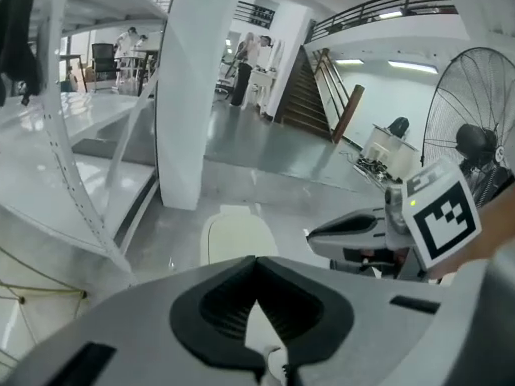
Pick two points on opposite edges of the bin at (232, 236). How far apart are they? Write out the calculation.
Actual span: about 20.6 cm
Edge pixels: (201, 236), (268, 227)
Apparent span = sqrt((268 - 201)^2 + (236 - 227)^2) = 68 px
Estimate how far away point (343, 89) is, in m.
2.861
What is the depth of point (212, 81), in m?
0.537
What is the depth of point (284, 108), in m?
2.568
